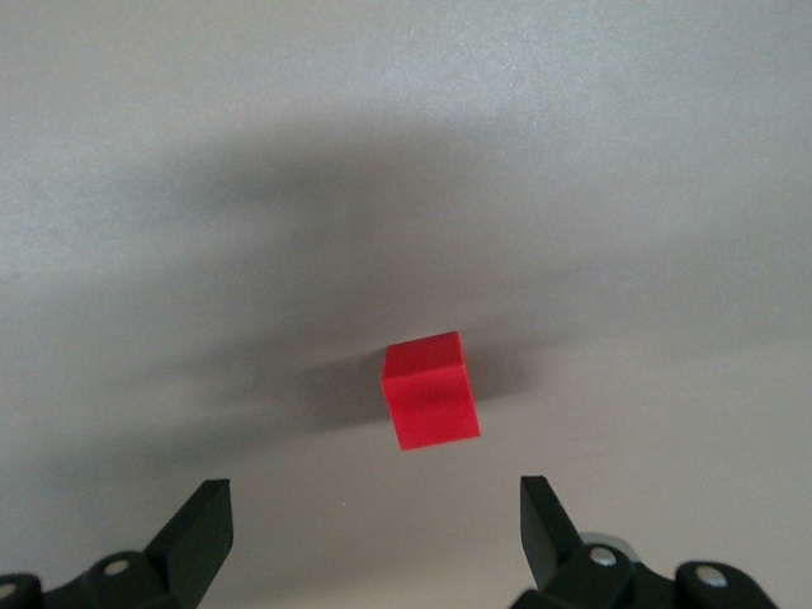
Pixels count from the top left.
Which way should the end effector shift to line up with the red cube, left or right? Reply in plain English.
To center on the red cube, the arm must translate right.
